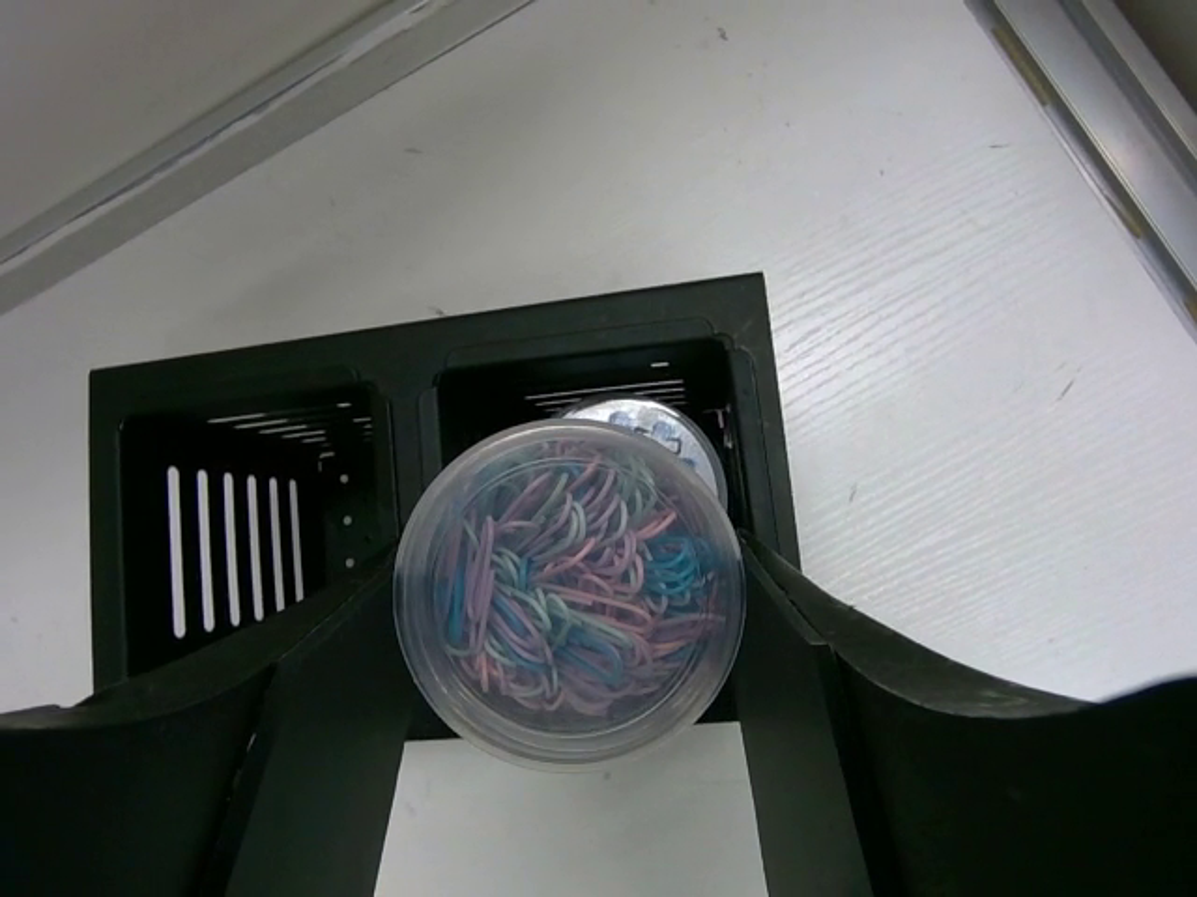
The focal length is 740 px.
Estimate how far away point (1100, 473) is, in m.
0.29
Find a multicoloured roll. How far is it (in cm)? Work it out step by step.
Pixel: (571, 589)
Edge pixels: (569, 419), (569, 765)
Size in the image = 765 − 419 = 346 px
Physical size ≈ 6.1 cm
Distance from the camera = focal length × physical size / size in the image = 740 × 6.1 / 346 = 13.0 cm
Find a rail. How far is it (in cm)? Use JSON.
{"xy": [1085, 75], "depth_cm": 31.4}
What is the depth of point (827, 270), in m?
0.31
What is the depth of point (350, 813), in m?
0.10
